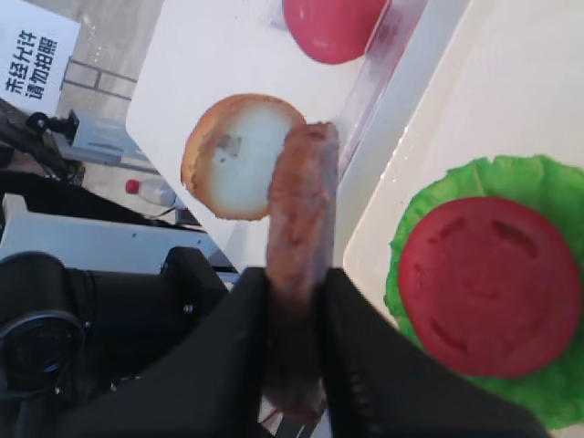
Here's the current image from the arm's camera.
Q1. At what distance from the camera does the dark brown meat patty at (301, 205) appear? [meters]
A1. Roughly 0.108 m from the viewpoint.

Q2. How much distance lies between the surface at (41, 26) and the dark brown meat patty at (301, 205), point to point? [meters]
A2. Best guess: 3.596 m.

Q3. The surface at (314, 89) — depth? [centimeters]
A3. That's 36.6 cm.

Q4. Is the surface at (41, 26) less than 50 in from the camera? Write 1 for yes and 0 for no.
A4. 0

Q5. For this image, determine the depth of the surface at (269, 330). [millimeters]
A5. 107 mm, roughly.

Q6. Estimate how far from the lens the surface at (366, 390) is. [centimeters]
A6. Maybe 6.4 cm.

